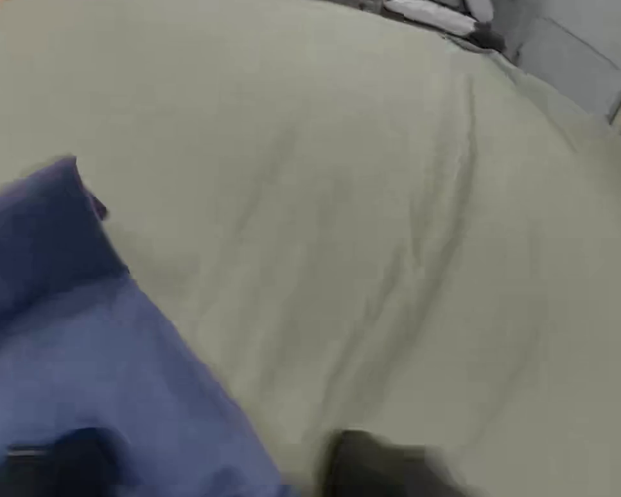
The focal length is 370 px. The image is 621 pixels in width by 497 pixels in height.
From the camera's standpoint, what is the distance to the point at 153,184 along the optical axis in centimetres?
17.0

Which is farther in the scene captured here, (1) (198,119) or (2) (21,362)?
(1) (198,119)

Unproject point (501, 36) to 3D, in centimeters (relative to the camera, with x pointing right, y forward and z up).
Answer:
(112.4, 169.1, 115.8)

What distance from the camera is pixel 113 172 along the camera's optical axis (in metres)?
0.171

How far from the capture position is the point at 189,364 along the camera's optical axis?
11.5 cm

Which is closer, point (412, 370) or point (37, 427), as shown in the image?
point (37, 427)

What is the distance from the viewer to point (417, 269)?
6.57 inches

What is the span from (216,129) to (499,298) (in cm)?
18.4

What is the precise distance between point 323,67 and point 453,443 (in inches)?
12.24

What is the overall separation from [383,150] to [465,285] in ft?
0.339

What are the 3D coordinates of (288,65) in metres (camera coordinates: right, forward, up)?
(-0.012, 0.306, 0.165)

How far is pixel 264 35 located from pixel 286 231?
30.9cm

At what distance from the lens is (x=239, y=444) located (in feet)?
0.332

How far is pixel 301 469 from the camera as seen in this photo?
10.1 cm

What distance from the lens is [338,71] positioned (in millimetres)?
317

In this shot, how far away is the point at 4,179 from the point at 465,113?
14.37 inches

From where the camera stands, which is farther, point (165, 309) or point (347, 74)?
point (347, 74)

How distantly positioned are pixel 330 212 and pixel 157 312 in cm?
9.6

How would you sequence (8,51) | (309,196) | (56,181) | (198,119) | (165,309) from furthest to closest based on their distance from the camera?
(8,51) → (198,119) → (309,196) → (165,309) → (56,181)

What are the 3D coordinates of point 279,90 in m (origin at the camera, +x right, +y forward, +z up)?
(-0.019, 0.265, 0.121)

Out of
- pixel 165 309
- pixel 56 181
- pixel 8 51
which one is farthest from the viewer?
pixel 8 51

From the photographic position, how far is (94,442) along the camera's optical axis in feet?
0.266

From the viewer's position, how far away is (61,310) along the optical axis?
0.344ft
